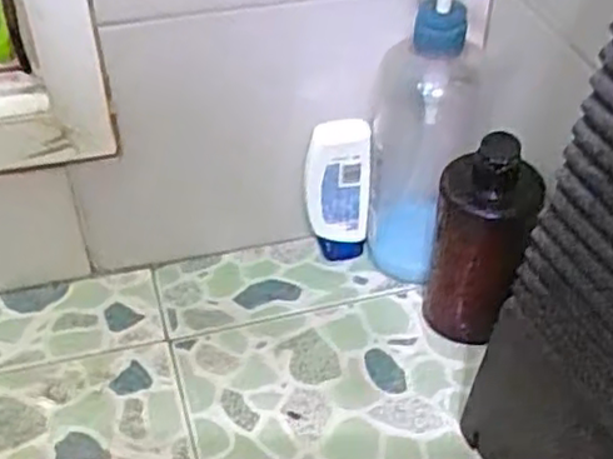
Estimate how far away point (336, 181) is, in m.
0.66
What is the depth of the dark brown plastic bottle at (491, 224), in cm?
61.2
